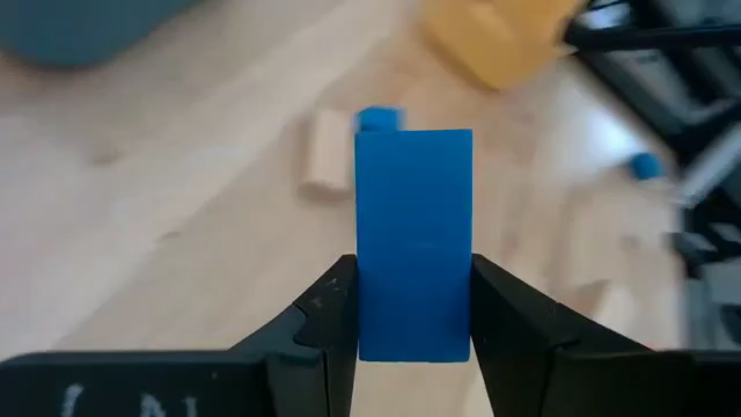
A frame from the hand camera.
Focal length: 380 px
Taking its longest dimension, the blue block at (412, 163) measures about 56 mm.
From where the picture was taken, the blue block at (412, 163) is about 91 mm away.
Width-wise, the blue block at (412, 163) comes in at 28 mm.
